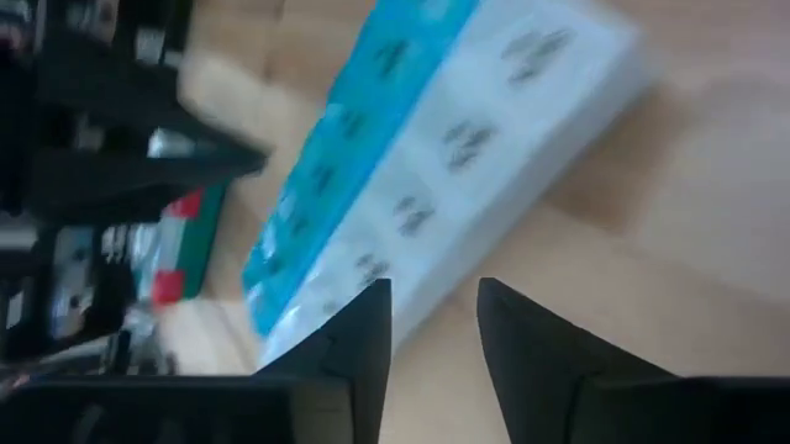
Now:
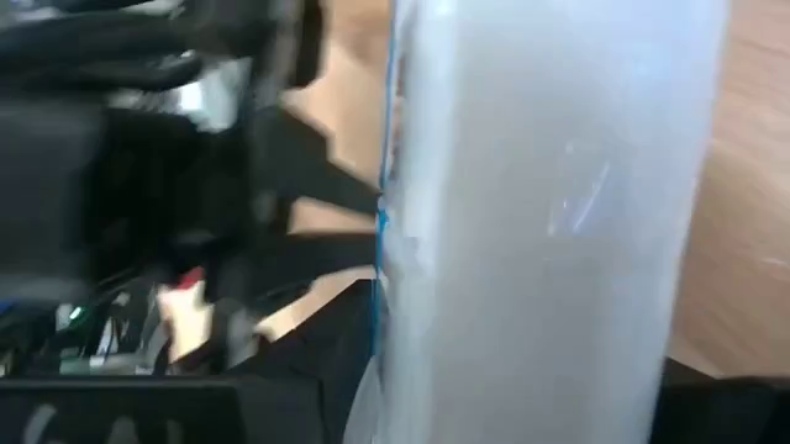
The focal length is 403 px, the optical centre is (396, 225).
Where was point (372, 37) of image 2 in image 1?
[275, 69]
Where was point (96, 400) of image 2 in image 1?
on the gripper
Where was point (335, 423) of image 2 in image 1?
on the gripper
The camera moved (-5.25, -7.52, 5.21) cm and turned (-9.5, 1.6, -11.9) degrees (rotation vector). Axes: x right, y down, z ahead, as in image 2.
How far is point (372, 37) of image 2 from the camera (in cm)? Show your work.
Match in image 1: (275, 69)
Lens distortion: small
Corrected for the turn = (275, 69) rotated by (9.5, -1.6, 11.9) degrees = (297, -41)
Shift in y = -41 - 37 = -78 px
Pixels from centre = -41 - 225 = -266 px
Depth = (focal length * move down - pixels from centre * move ahead) / shift = (403 * (-7.52) - (-266) * 5.21) / (-78) = (-3030.56 - (-1385.86)) / (-78) = -1644.7 / (-78) = 21.1 cm
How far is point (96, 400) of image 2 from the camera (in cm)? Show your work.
Match in image 1: it moves with the camera, so can't triangulate
Depth: about 3.5 cm
